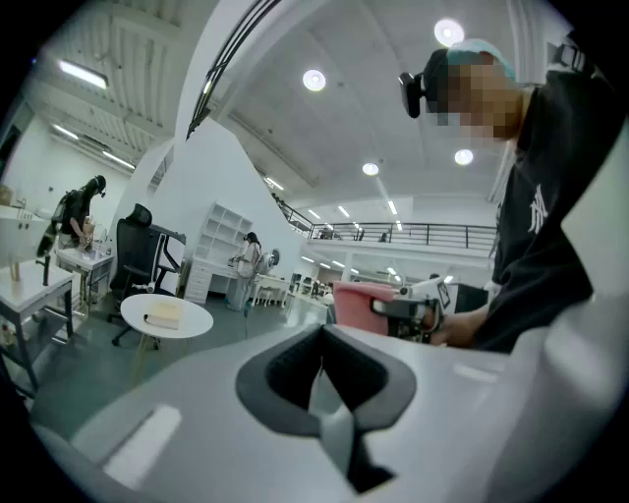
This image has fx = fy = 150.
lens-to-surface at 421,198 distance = 5.42 m.
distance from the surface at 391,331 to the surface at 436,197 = 7.18 m.
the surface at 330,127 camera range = 4.58 m.
